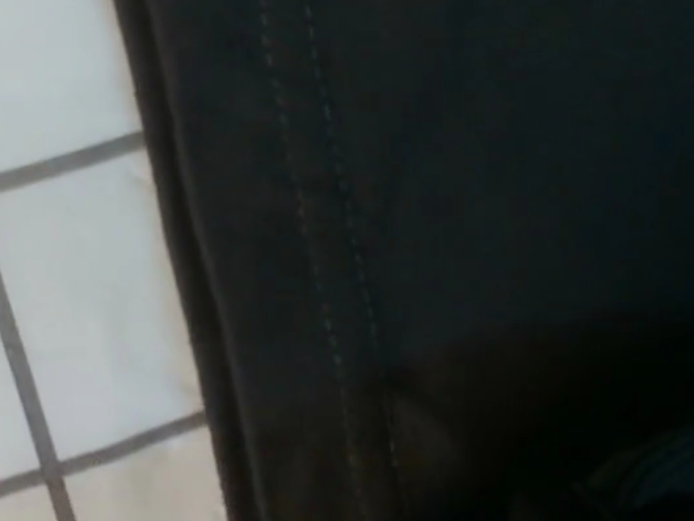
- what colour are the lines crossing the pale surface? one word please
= grey
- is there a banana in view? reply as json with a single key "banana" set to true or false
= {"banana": false}
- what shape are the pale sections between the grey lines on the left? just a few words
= roughly square or rectangular
- The spot at column 568, row 360 to the spot at column 93, row 260, how far (cm)?
= 6.9
